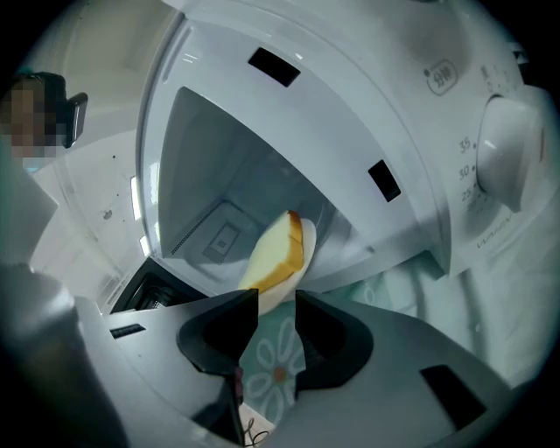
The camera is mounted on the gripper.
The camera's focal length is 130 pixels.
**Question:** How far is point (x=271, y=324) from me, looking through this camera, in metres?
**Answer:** Looks like 0.177 m.

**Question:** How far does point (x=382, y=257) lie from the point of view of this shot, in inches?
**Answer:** It's roughly 3.0 in from the lens.

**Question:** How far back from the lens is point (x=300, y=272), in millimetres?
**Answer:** Maybe 121 mm.

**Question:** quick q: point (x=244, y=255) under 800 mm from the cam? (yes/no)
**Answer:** Yes.

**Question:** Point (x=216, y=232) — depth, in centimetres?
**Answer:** Roughly 34.3 cm.

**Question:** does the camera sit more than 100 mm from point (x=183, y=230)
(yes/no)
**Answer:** Yes.

